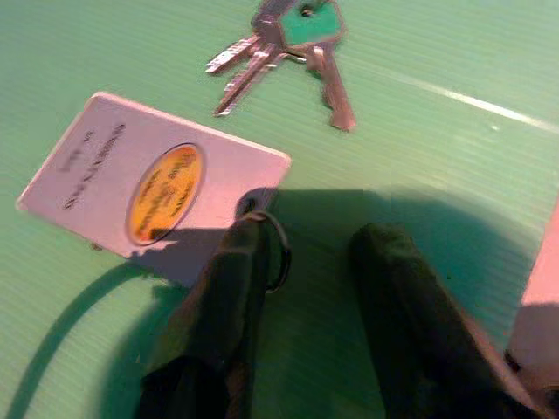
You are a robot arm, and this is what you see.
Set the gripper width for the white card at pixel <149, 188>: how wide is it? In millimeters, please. 50 millimeters
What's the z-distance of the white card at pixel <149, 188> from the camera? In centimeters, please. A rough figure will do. The white card at pixel <149, 188> sits about 12 centimeters away.
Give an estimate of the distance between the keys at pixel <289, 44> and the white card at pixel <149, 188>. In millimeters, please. Straight line: 67 millimeters.
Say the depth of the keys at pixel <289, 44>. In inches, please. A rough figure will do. That's 5 inches.
